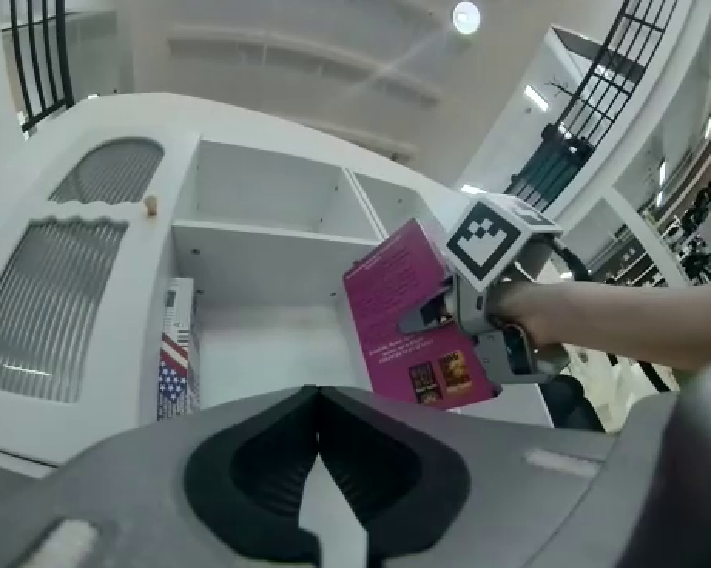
For pixel (481, 88) versus pixel (216, 233), the deeper object is pixel (481, 88).
The camera is separated from pixel (244, 62) by 228 centimeters.
From the viewpoint of this photo, pixel (159, 255) is 23 centimeters away.
Depth comparison of pixel (253, 298) and pixel (358, 465): the farther is pixel (253, 298).
